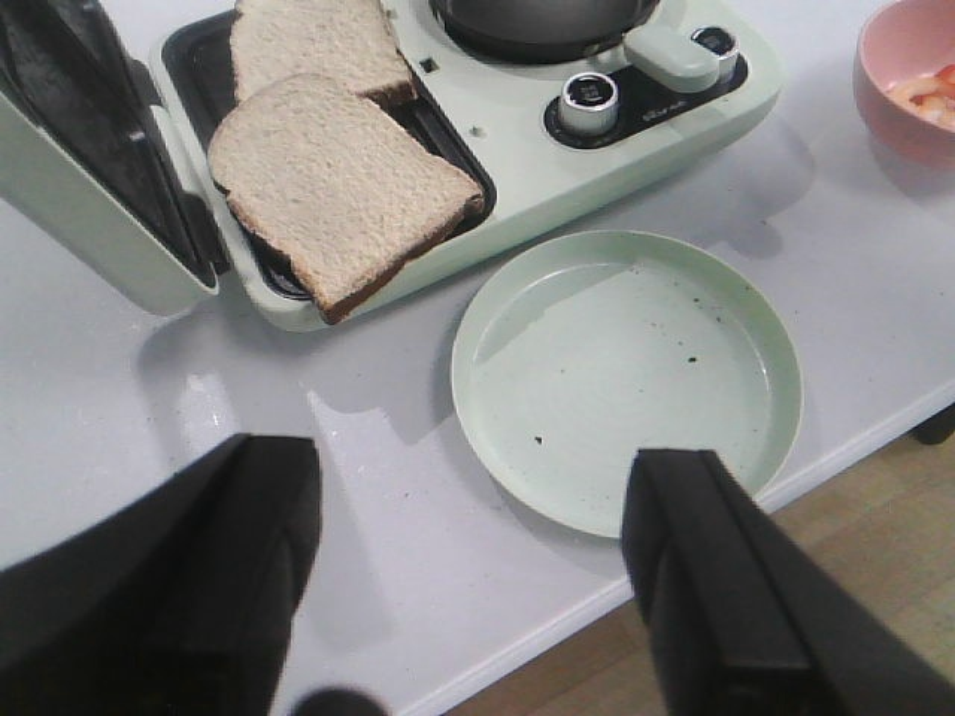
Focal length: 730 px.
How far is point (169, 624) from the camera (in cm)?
7.8
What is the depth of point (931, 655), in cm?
101.4
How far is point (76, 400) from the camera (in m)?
0.428
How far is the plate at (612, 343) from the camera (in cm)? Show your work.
Real span ≈ 18.6 cm
Edges: (463, 424), (783, 327)
Span in pixels = √((783 - 463)² + (424 - 327)²) = 334 px
Depth = focal length × real span / span in pixels = 730 × 18.6 / 334 = 40.7 cm
